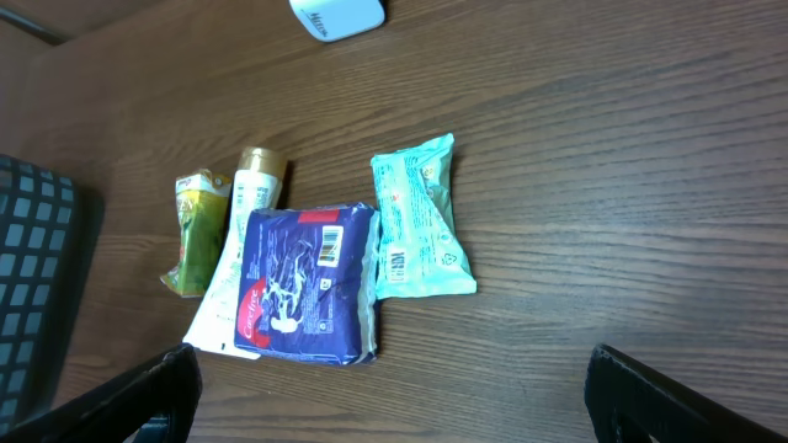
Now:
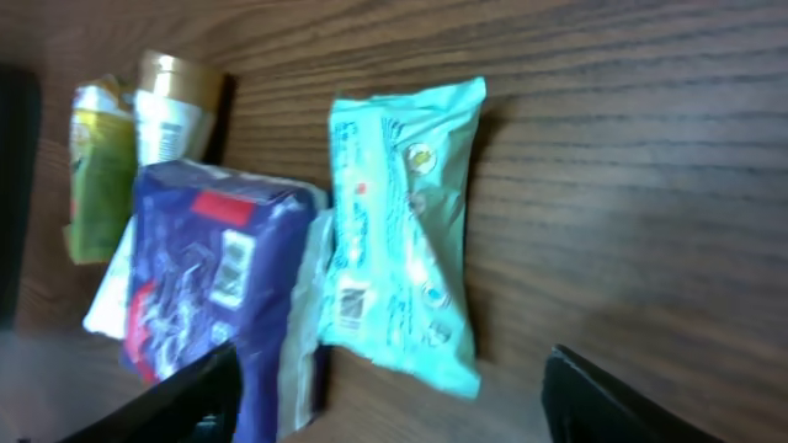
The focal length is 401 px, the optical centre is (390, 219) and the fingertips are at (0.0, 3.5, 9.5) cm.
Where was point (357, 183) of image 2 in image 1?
[392, 195]
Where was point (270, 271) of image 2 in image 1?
[352, 243]
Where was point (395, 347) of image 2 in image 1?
[427, 276]
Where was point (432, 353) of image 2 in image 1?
[449, 270]
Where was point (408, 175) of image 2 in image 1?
[423, 180]
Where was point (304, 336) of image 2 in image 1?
[368, 291]
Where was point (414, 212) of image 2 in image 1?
[429, 196]
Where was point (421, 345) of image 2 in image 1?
[442, 266]
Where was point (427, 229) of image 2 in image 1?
[436, 205]
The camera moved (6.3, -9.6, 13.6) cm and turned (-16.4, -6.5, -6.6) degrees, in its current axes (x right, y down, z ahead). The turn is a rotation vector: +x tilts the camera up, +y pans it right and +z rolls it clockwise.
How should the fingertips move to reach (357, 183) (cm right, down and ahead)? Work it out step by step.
Match in image 1: (392, 195)
Lens distortion: small
Corrected for the turn = (392, 195) rotated by (16.4, 6.5, 6.6) degrees = (449, 77)
Shift in y = 77 - 183 = -106 px
Pixels from centre = 77 - 219 = -142 px
Depth = (focal length * move down - pixels from centre * move ahead) / shift = (401 * (-9.6) - (-142) * 13.6) / (-106) = (-3849.6 - (-1931.2)) / (-106) = -1918.4 / (-106) = 18.1 cm
Right of the camera = (x - centre x) * depth / focal length = (357 - 390) * 18.1 / 401 = -1.5 cm
Down from the camera = (y - centre y) * depth / focal length = (183 - 219) * 18.1 / 401 = -1.6 cm
From the fingertips = (right, down, depth) - fingertips = (-1.5, -1.6, 18.1) - (0.0, 3.5, 9.5) = (-1.5, -5.1, 8.6) cm
Is that point where the fingertips would close? no
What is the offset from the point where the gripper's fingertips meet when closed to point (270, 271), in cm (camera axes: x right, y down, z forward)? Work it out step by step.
Match in image 1: (352, 243)
Lens distortion: small
Corrected for the turn = (352, 243) rotated by (16.4, 6.5, 6.6) degrees = (402, 125)
Shift in y = 125 - 271 = -146 px
Pixels from centre = 125 - 219 = -94 px
Depth = (focal length * move down - pixels from centre * move ahead) / shift = (401 * (-9.6) - (-94) * 13.6) / (-146) = (-3849.6 - (-1278.4)) / (-146) = -2571.2 / (-146) = 17.6 cm
Right of the camera = (x - centre x) * depth / focal length = (270 - 390) * 17.6 / 401 = -5.3 cm
Down from the camera = (y - centre y) * depth / focal length = (271 - 219) * 17.6 / 401 = 2.3 cm
From the fingertips = (right, down, depth) - fingertips = (-5.3, 2.3, 17.6) - (0.0, 3.5, 9.5) = (-5.3, -1.2, 8.1) cm
Is that point where the fingertips would close? no
